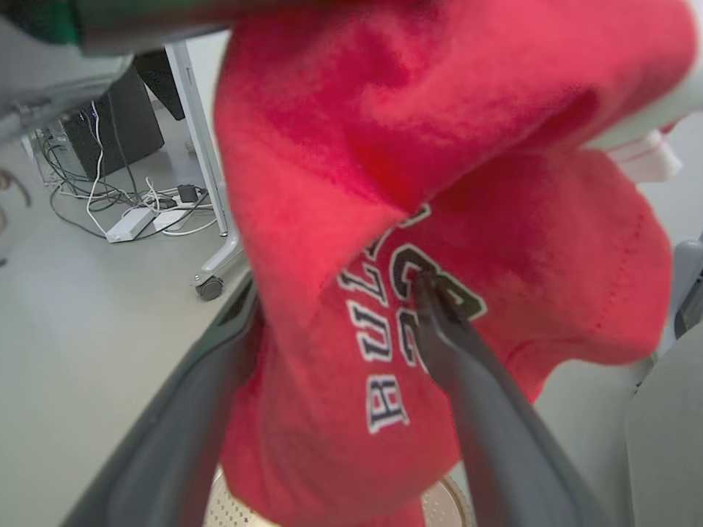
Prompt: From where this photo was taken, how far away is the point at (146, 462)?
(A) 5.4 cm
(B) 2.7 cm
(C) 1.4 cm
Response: (A) 5.4 cm

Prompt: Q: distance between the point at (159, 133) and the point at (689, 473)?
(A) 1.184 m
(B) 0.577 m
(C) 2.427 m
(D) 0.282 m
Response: (C) 2.427 m

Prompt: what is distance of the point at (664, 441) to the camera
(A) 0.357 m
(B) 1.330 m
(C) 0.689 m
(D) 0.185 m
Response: (A) 0.357 m

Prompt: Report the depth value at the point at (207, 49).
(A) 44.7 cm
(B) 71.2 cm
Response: (B) 71.2 cm

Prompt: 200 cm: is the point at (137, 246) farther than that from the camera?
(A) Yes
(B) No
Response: (B) No

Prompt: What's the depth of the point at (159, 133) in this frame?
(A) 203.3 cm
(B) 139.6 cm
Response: (A) 203.3 cm

